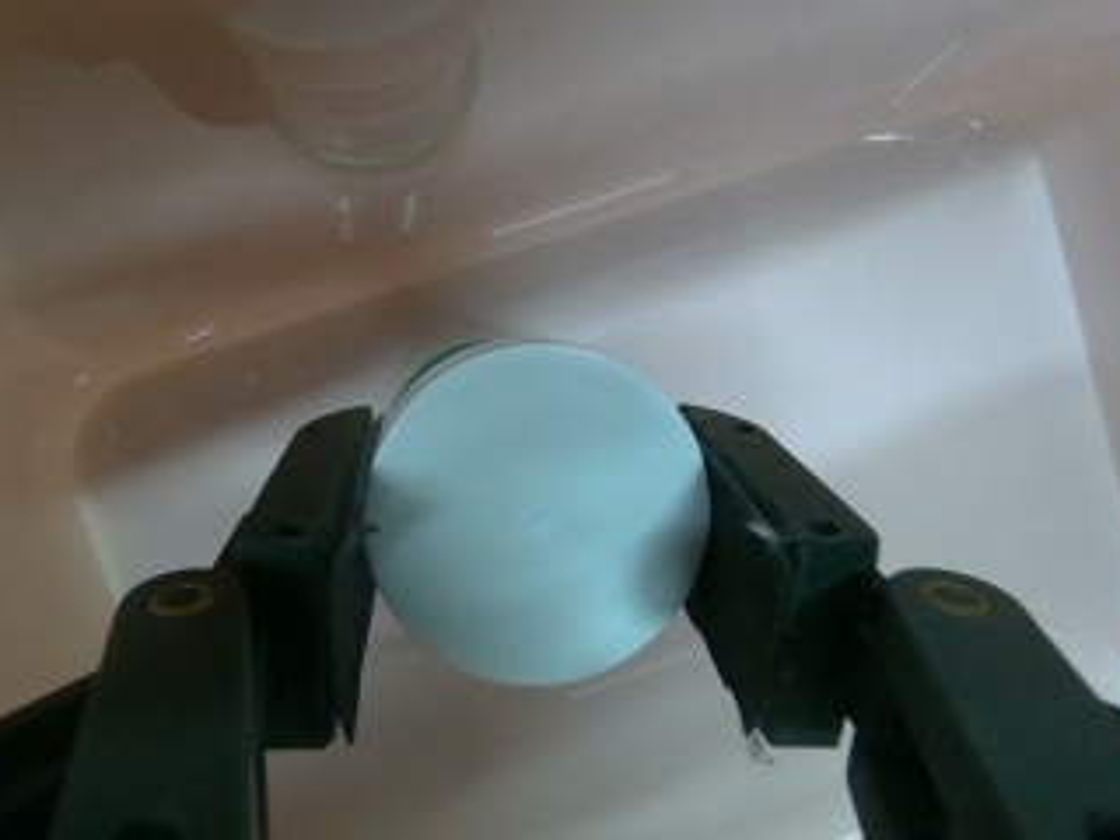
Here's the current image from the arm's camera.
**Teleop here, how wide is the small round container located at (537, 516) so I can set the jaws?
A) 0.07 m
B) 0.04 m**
B

